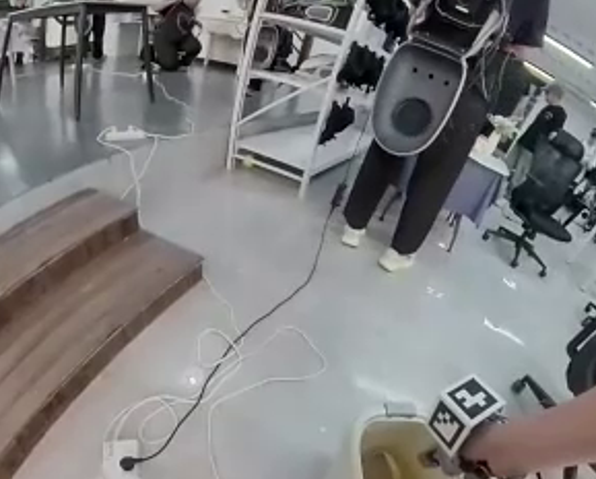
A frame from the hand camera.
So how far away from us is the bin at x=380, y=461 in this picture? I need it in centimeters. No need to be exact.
55 centimeters.

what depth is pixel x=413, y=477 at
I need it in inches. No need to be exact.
20 inches.

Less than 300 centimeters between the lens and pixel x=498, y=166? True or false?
True.

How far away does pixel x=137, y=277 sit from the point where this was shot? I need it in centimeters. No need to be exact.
113 centimeters.

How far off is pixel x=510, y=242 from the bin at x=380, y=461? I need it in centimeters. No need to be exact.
284 centimeters.

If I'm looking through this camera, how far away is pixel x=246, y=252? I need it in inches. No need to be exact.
61 inches.

